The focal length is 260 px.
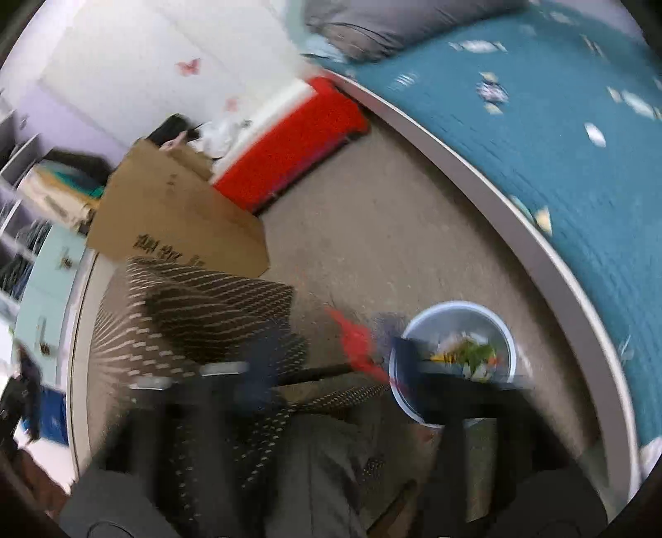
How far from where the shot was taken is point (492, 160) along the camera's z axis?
338 millimetres

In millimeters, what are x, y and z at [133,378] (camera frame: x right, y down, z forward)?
(-148, 92, 130)

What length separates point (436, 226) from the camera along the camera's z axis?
2.688 feet

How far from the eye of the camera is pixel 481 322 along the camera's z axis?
44.2cm

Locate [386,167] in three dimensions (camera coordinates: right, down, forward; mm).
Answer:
(236, -384, 1058)

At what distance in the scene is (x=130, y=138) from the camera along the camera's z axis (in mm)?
1044

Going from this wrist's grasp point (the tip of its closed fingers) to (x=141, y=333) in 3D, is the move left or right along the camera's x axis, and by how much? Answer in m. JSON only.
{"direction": "left", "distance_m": 0.153}

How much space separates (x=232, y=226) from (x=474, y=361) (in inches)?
42.83

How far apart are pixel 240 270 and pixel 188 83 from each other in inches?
42.56

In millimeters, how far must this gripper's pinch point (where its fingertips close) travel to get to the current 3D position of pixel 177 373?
141

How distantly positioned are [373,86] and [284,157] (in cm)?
65.1

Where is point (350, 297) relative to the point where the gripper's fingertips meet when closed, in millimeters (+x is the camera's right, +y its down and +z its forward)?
(63, 114, 767)

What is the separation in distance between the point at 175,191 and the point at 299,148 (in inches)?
24.48

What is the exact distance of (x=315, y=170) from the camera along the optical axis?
132.5 centimetres

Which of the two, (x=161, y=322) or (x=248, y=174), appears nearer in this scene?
(x=161, y=322)

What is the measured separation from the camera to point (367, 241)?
0.958 m

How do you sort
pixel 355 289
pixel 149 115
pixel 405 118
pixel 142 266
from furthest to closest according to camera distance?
pixel 149 115 > pixel 355 289 > pixel 405 118 > pixel 142 266

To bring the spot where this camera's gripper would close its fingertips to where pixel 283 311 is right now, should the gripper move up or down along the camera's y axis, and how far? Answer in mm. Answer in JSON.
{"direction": "down", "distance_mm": 70}

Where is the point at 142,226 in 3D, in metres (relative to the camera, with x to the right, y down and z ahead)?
(-0.762, -0.113, 0.808)

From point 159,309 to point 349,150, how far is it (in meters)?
1.236

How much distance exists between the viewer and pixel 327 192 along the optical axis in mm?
1203

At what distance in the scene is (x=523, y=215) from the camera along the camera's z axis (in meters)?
0.297

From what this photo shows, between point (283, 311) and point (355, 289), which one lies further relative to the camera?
point (355, 289)

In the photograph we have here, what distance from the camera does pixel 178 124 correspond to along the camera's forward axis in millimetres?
1037

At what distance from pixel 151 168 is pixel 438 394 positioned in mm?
1133

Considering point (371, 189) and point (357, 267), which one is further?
point (371, 189)

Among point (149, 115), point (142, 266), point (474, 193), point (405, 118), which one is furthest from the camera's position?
point (149, 115)
